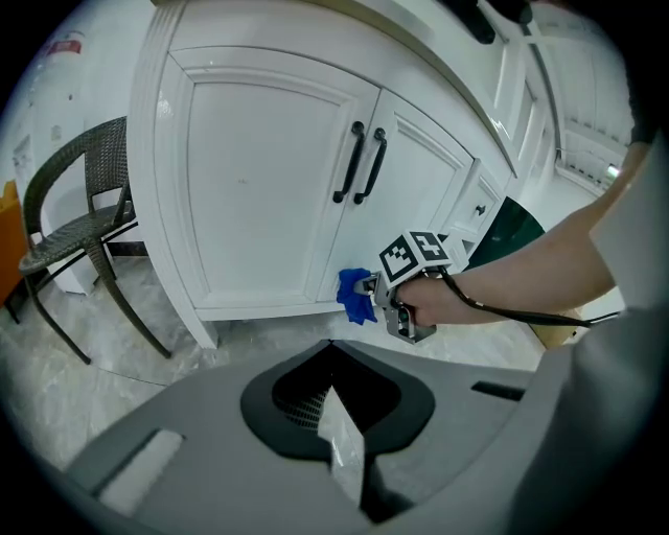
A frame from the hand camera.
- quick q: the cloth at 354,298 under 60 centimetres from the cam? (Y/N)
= Y
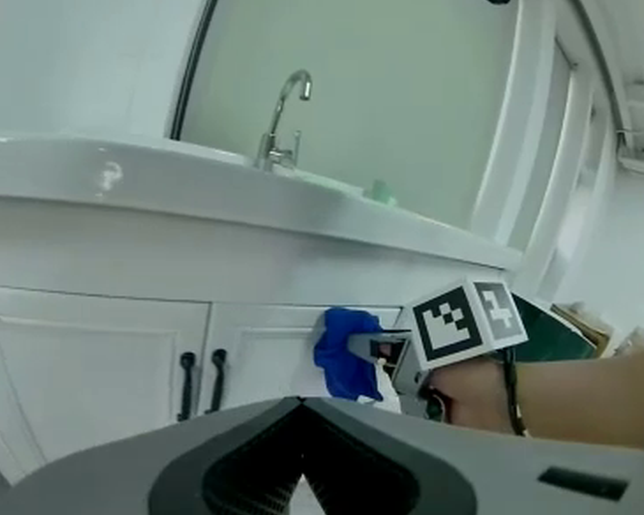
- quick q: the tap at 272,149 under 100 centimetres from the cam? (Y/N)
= Y
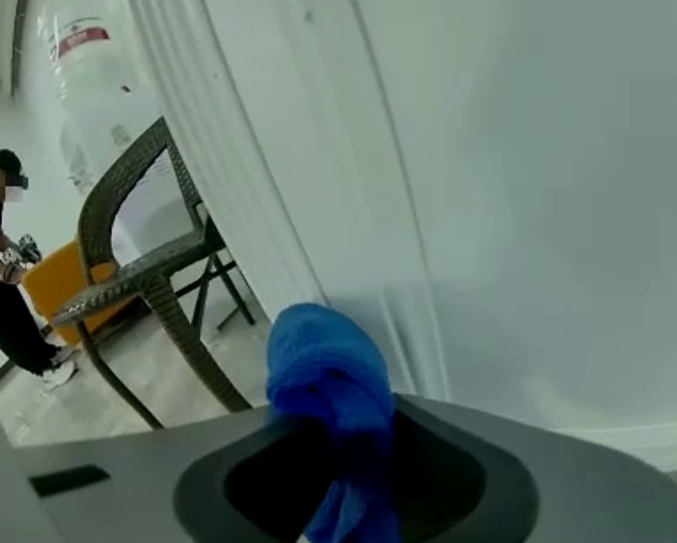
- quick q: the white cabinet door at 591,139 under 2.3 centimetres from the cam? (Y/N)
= N
